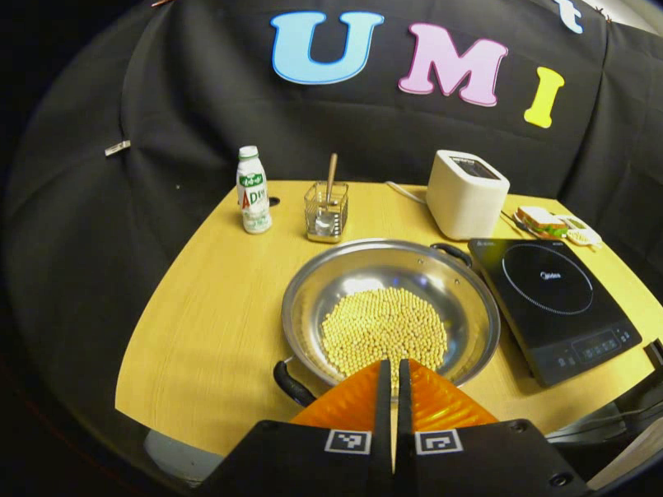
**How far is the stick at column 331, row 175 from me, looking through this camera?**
Around 55.9 centimeters

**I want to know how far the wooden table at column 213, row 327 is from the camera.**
Around 36.4 centimeters

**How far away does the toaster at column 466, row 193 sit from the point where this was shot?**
Around 46.3 centimeters

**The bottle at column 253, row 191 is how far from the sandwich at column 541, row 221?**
Around 67.6 centimeters

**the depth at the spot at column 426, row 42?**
Around 54.3 centimeters

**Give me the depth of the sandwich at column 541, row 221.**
Around 50.9 centimeters

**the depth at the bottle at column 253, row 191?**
Around 50.9 centimeters

